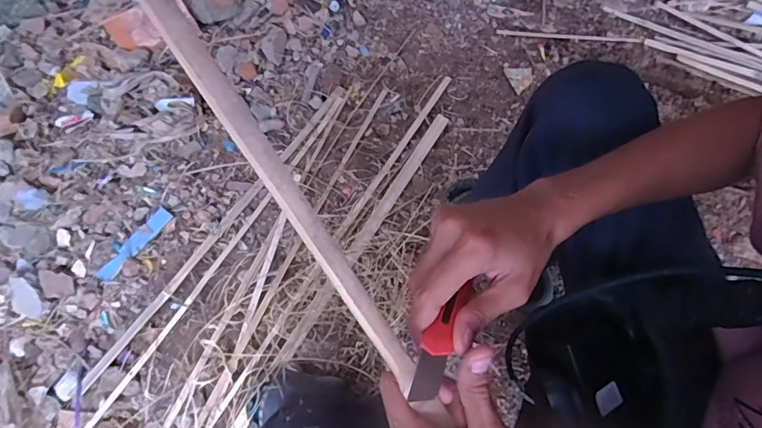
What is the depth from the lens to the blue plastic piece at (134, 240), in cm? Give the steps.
Edge pixels: (98, 280), (168, 211)
True span across the line of sight ≈ 21.7 cm
Span in the image = √((168 - 98)² + (280 - 211)²) = 98 px
Focal length ≈ 460 px
Depth = focal length · true span / span in the image = 460 · 21.7 / 98 = 101.9 cm
